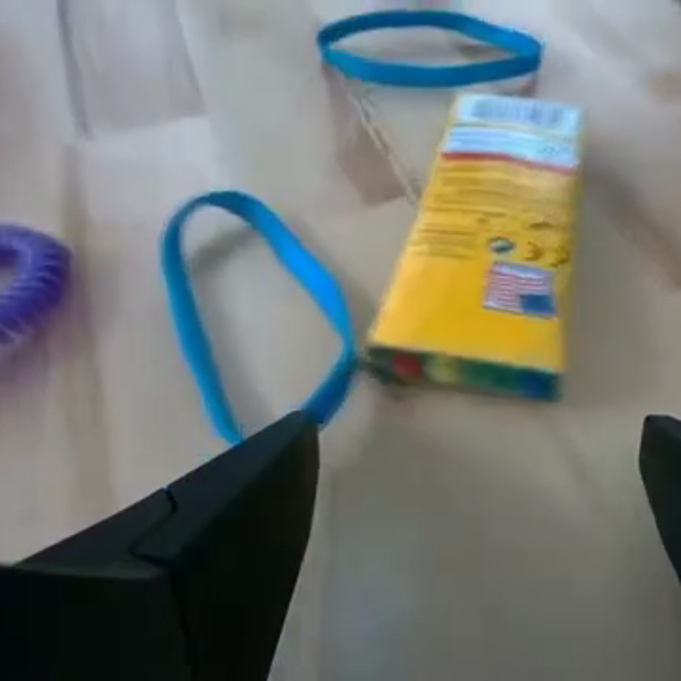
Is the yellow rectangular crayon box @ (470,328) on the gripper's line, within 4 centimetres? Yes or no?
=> yes
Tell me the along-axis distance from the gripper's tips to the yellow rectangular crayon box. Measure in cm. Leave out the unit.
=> 1.4
